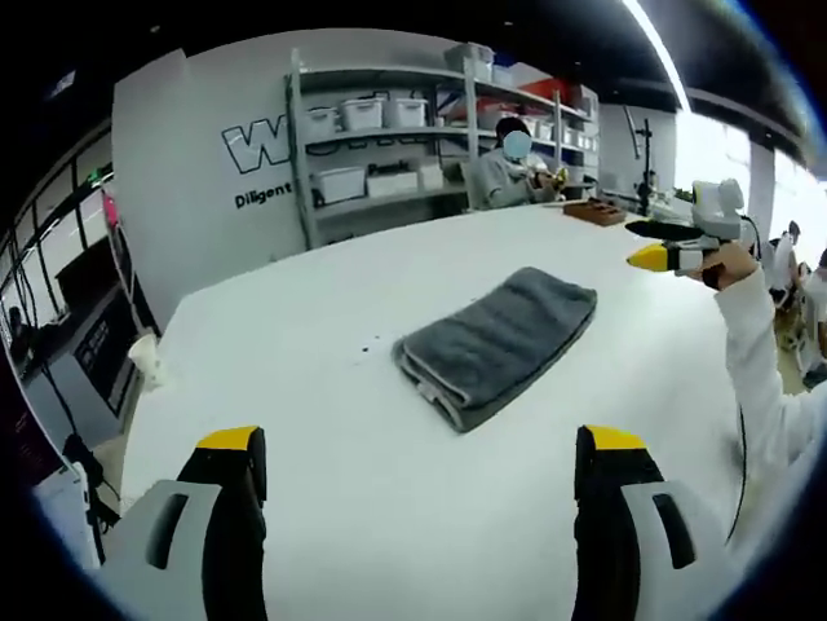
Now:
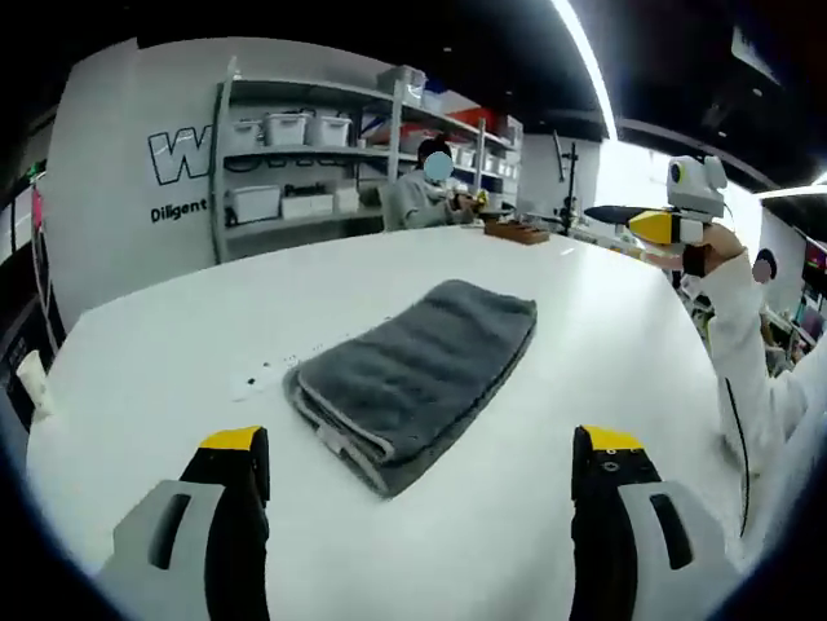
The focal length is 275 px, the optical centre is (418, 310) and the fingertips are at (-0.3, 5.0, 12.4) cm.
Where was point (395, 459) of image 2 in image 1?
[471, 405]
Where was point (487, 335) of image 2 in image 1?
[550, 318]
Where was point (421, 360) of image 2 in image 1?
[497, 337]
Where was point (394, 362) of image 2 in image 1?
[476, 338]
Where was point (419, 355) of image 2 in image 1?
[495, 332]
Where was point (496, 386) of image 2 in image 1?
[551, 361]
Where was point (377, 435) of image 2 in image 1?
[460, 388]
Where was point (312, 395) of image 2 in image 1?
[414, 359]
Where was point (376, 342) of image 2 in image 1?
[464, 321]
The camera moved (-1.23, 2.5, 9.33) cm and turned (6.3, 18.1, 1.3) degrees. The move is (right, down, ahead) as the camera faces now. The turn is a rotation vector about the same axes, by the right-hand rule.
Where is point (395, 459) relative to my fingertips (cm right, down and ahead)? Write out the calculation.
Same point in image 1: (471, 405)
Lens distortion: too large to triangulate
Depth by eye ≈ 17.8 cm
Right of the camera ≈ -1.6 cm
Down from the camera ≈ 10.8 cm
Offset = (right, down, depth) − fingertips = (-1.6, 10.8, 17.8) − (-0.3, 5.0, 12.4) = (-1.3, 5.8, 5.4) cm
Between the fingers? no
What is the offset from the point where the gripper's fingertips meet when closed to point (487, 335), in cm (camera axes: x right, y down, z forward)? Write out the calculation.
Same point in image 1: (550, 318)
Lens distortion: too large to triangulate
Depth by eye ≈ 34.1 cm
Right of the camera ≈ 8.9 cm
Down from the camera ≈ 3.2 cm
Offset = (right, down, depth) − fingertips = (8.9, 3.2, 34.1) − (-0.3, 5.0, 12.4) = (9.2, -1.8, 21.7) cm
Between the fingers? no
